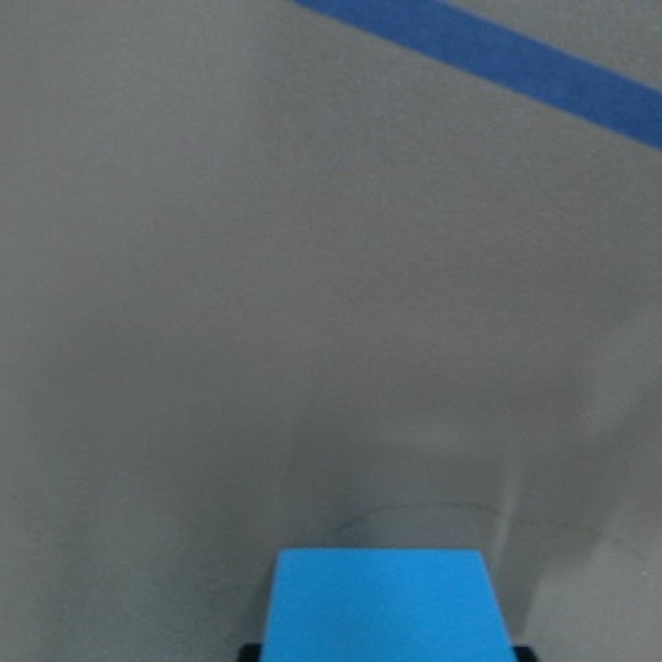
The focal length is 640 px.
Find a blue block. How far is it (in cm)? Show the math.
Location: (346, 606)
Endpoints: (271, 605), (495, 605)
Apparent size = 495 - 271 = 224 px
Actual size ≈ 4.7 cm
Distance = focal length * actual size / apparent size = 640 * 4.7 / 224 = 13.4 cm
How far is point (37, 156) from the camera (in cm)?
13.6
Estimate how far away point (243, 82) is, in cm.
13.1
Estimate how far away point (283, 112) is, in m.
0.132
